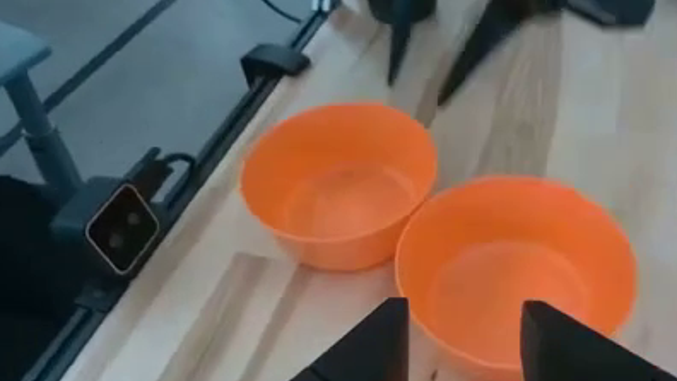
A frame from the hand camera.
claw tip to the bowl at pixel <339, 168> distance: 29 centimeters
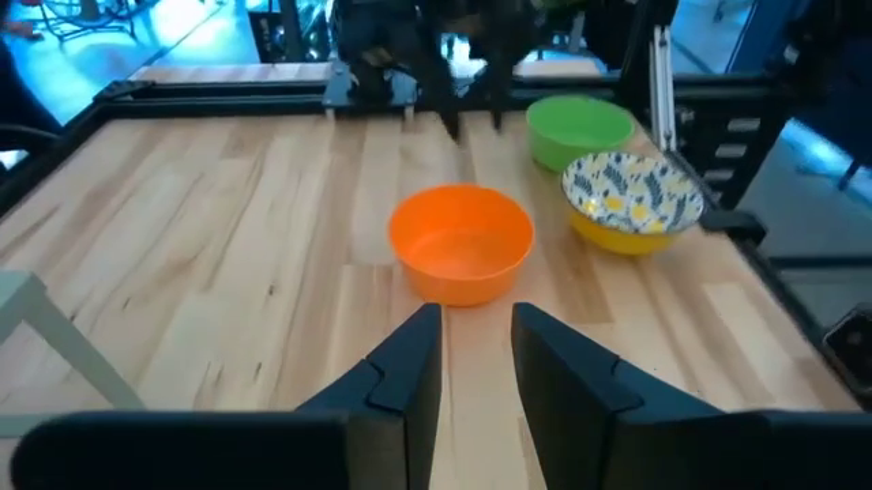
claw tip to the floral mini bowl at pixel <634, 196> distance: 38 centimeters
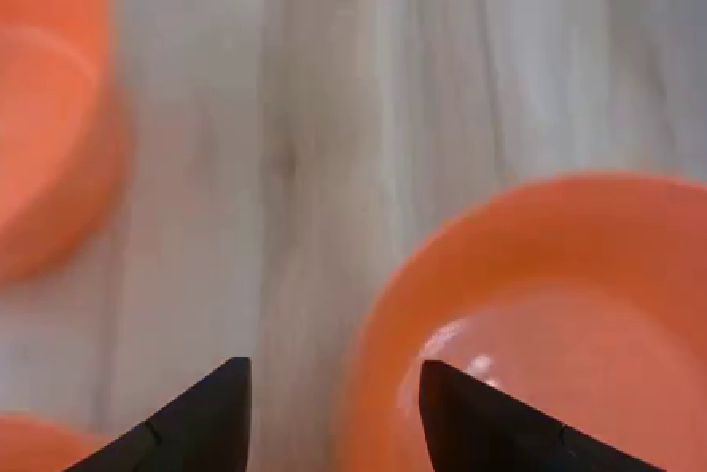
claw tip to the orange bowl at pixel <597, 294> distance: 9 centimeters
